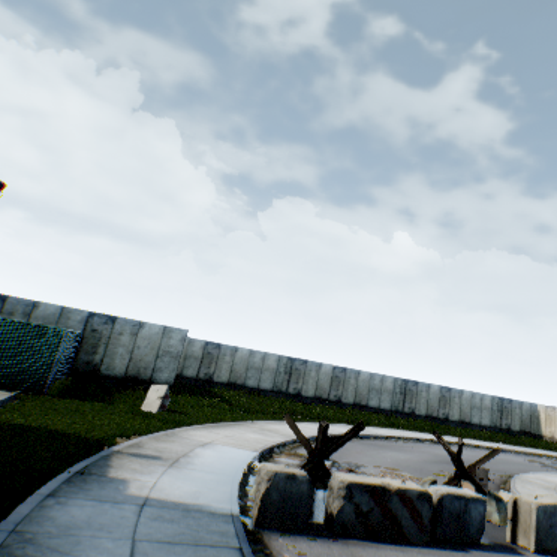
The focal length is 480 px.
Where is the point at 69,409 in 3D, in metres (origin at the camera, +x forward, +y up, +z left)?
(16.97, -3.96, 6.33)

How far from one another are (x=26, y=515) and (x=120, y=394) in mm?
17498

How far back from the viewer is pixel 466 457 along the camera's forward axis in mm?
23576

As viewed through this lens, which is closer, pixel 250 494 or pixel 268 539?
pixel 268 539

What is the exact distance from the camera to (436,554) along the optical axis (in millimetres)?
8407

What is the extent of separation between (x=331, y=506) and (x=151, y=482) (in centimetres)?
323

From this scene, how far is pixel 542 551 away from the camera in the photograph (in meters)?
9.39

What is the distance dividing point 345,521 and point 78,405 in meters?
12.5

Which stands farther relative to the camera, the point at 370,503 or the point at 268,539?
the point at 370,503

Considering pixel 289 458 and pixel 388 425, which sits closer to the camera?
pixel 289 458

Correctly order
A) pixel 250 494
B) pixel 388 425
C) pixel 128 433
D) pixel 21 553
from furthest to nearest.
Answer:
pixel 388 425, pixel 128 433, pixel 250 494, pixel 21 553

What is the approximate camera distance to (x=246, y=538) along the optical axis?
732 cm

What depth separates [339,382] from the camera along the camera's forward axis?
139 ft

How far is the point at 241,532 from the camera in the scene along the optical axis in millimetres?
7545

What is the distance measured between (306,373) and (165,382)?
17074 millimetres

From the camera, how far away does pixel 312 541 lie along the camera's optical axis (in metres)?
8.24

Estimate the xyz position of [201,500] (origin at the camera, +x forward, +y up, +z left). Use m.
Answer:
(8.85, -3.64, 1.16)

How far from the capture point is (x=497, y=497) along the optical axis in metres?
11.4

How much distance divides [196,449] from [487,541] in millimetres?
7209

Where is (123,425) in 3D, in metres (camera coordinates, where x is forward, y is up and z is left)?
(15.21, -4.08, 4.21)

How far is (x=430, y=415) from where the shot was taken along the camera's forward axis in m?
44.1

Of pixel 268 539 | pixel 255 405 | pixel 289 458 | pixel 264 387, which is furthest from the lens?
pixel 264 387

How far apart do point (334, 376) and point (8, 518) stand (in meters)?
36.7
